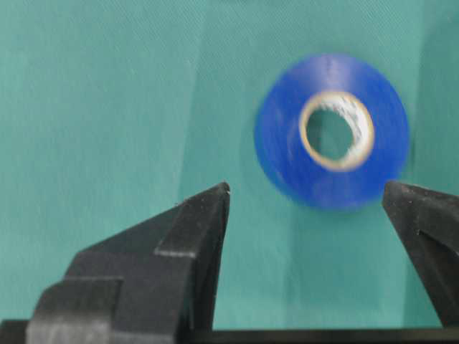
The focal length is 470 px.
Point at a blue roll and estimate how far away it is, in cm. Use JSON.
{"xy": [283, 153], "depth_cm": 22.1}
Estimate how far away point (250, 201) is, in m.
0.234
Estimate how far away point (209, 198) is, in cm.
12.7
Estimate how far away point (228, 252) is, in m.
0.230
